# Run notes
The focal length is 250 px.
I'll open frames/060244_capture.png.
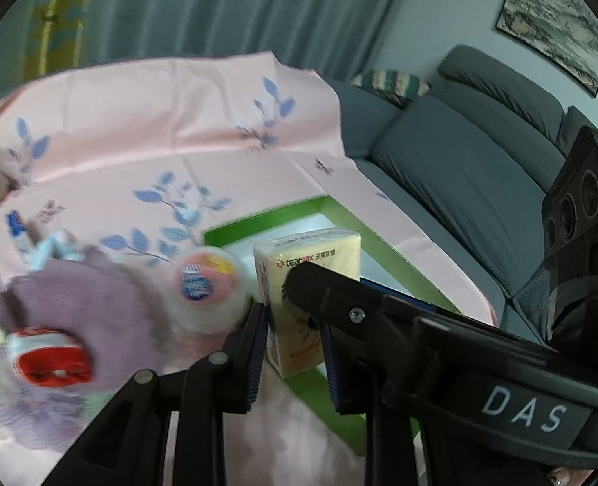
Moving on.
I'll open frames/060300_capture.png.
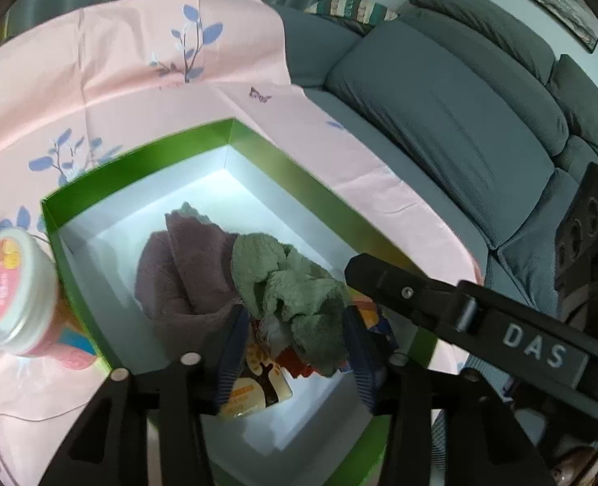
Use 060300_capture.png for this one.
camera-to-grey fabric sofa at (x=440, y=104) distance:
47.8 centimeters
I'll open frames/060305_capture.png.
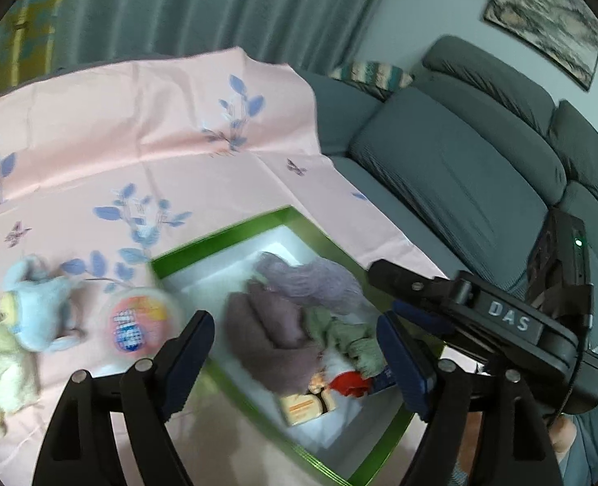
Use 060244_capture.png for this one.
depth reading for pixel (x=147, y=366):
15.0 centimeters
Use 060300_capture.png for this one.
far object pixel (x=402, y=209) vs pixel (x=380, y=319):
pixel (x=402, y=209)
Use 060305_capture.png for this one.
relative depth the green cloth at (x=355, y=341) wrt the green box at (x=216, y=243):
-5.4 centimeters
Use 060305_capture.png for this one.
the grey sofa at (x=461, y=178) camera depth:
57.9 centimeters
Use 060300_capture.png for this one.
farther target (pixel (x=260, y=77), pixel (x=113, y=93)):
pixel (x=260, y=77)
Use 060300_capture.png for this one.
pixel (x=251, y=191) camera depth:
26.6 centimeters
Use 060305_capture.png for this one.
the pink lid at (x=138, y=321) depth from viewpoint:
13.2 centimeters
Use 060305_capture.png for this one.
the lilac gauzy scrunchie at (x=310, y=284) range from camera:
22.2 centimeters
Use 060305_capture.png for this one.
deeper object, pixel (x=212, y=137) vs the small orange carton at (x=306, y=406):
pixel (x=212, y=137)
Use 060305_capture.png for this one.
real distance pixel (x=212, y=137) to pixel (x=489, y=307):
55.7 centimeters
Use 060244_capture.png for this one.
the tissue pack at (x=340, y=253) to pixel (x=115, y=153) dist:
51.7 centimeters
